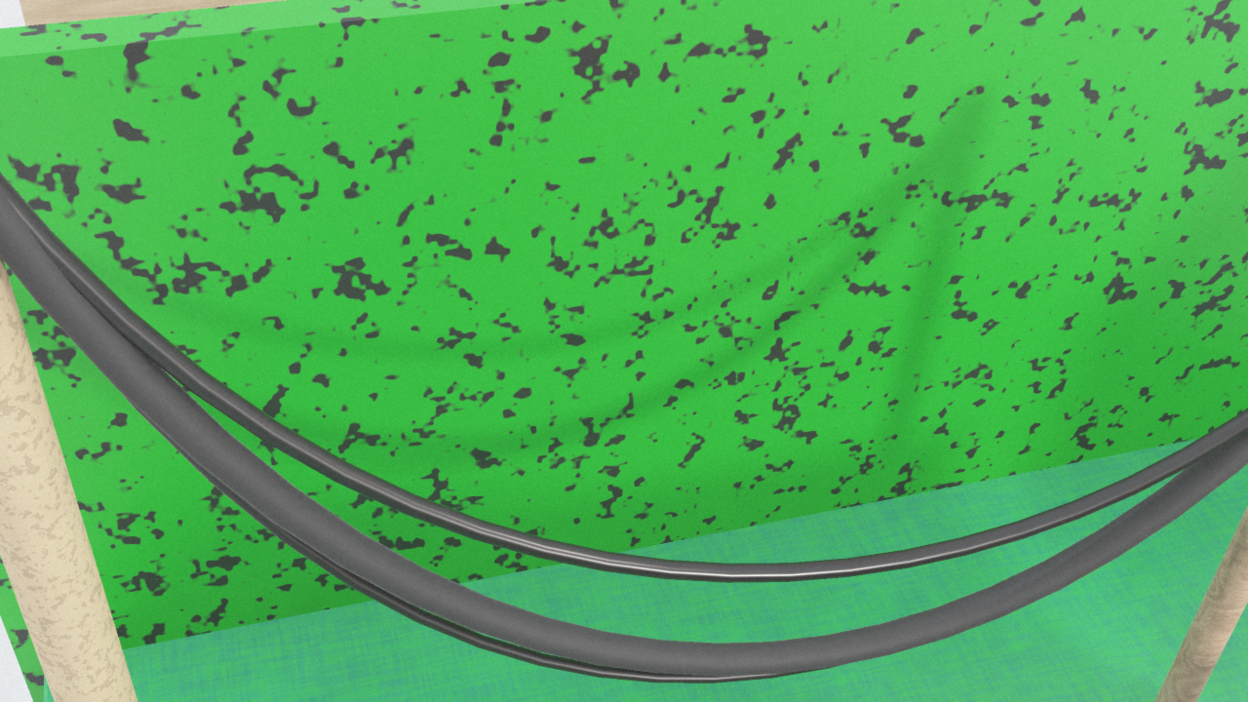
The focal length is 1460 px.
Query: Camera-to-spot at pixel <1226, 658> range (inches)?
Result: 28.7 in
Query: Depth reading at the spot at pixel <1087, 278> (inches)?
Result: 28.7 in
Query: how far is it the spot at pixel <1226, 658> to the spot at pixel <112, 362>
(in inches)
Result: 22.7 in
Query: Tell me the distance from the viewpoint to the spot at pixel <994, 360>. (in inches)
Result: 29.5 in
Query: Depth of the spot at pixel <705, 678> from the viewer (inches)?
Result: 21.0 in
Query: Give an estimate of the distance between the spot at pixel <705, 678> and the spot at pixel <994, 360>. (in inches)
Result: 11.5 in
